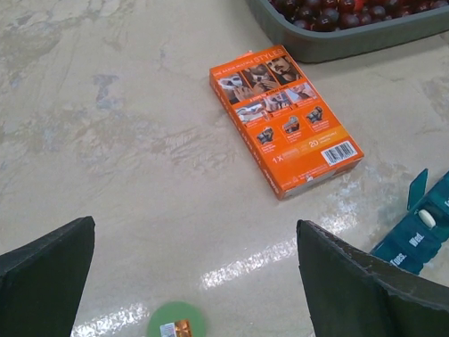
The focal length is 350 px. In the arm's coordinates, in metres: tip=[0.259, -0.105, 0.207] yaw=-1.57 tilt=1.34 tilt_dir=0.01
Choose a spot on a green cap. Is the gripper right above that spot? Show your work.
Green cap: pixel (176, 332)
Going straight down, the gripper lands at: (207, 297)
Error right in the picture: about -0.025 m
Error up in the picture: about -0.030 m
Picture right, in the arm's axes = (cos(yaw), sin(yaw)) = (cos(-1.57), sin(-1.57)) = (0.001, -1.000)
Picture up, in the arm's axes = (-sin(yaw), cos(yaw)) = (1.000, 0.001)
Move = error right * picture right + error up * picture up = -0.025 * (0.001, -1.000) + (-0.030) * (1.000, 0.001) = (-0.030, 0.025) m
Goal = tip + move = (0.259, -0.105) + (-0.030, 0.025) = (0.229, -0.080) m
Length of the move = sqrt((-0.030)^2 + 0.025^2) = 0.039 m
Lined up (within 0.02 m)? 0.039 >= 0.02, so no
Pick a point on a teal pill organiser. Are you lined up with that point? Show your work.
Teal pill organiser: pixel (435, 221)
Going straight down, the gripper lands at: (207, 297)
Error right in the picture: about 0.219 m
Error up in the picture: about 0.064 m
Picture right, in the arm's axes = (cos(yaw), sin(yaw)) = (cos(-1.57), sin(-1.57)) = (0.001, -1.000)
Picture up, in the arm's axes = (-sin(yaw), cos(yaw)) = (1.000, 0.001)
Move = error right * picture right + error up * picture up = 0.219 * (0.001, -1.000) + 0.064 * (1.000, 0.001) = (0.064, -0.219) m
Goal = tip + move = (0.259, -0.105) + (0.064, -0.219) = (0.323, -0.324) m
Length of the move = sqrt(0.064^2 + (-0.219)^2) = 0.228 m
Lined up (within 0.02 m)? 0.228 >= 0.02, so no
